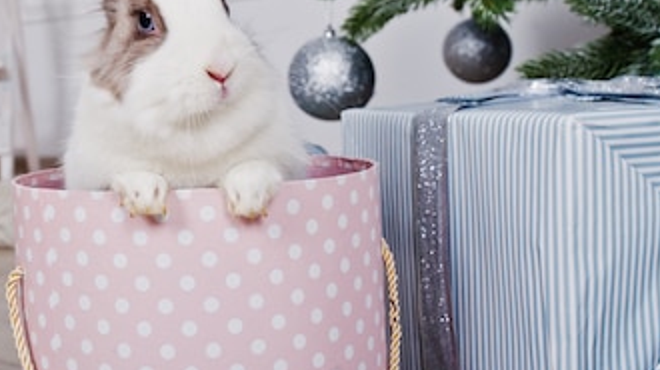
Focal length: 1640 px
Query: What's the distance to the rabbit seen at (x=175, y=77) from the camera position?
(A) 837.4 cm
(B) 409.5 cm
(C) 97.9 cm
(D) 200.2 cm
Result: C
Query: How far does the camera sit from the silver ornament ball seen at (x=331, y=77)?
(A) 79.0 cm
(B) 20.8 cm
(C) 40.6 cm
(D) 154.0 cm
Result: D
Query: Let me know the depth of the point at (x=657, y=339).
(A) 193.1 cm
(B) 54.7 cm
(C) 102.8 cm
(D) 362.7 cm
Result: C
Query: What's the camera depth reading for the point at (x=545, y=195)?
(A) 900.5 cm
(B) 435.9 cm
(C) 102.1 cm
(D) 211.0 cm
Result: C
